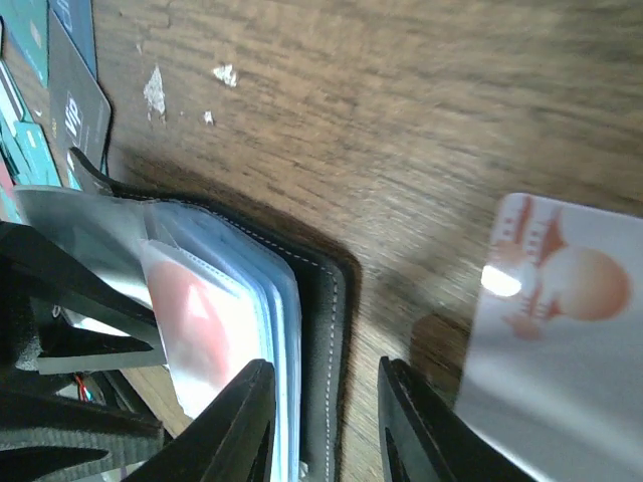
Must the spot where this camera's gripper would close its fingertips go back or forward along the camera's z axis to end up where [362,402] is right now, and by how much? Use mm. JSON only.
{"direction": "forward", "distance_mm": 19}

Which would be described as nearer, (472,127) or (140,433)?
(472,127)

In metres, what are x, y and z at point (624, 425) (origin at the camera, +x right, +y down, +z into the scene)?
(0.051, 0.031, 0.065)

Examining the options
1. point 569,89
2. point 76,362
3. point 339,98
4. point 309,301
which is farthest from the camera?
point 76,362

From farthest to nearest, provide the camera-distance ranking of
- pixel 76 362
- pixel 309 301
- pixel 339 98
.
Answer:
pixel 76 362, pixel 309 301, pixel 339 98

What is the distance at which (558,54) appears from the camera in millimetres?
55

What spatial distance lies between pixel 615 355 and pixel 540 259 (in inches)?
0.74

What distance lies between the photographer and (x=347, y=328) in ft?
0.348

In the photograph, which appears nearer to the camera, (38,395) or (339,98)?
(339,98)

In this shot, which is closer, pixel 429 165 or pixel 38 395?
pixel 429 165

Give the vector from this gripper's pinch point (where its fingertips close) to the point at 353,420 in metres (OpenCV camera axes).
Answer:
(0.009, 0.021, 0.026)

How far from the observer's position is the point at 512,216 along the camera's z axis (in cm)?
6.7

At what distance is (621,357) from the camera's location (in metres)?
0.062

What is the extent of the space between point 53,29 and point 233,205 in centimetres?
13.0

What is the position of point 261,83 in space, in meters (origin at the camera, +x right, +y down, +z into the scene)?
(-0.014, -0.039, 0.097)

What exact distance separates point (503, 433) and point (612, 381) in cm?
2.7

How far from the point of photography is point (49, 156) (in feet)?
0.805

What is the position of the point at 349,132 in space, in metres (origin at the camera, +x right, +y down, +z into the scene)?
(0.006, -0.023, 0.084)

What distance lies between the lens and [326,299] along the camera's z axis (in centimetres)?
10.3

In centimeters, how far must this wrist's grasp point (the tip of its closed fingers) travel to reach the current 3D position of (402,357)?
2.0

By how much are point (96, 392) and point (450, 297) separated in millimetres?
431

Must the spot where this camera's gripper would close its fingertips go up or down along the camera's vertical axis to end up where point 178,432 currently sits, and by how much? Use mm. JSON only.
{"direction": "down", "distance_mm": 102}

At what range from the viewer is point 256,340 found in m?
0.105

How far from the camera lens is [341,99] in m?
0.083

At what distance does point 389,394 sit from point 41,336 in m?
0.149

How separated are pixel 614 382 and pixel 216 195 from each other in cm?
11.2

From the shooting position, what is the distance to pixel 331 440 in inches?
5.07
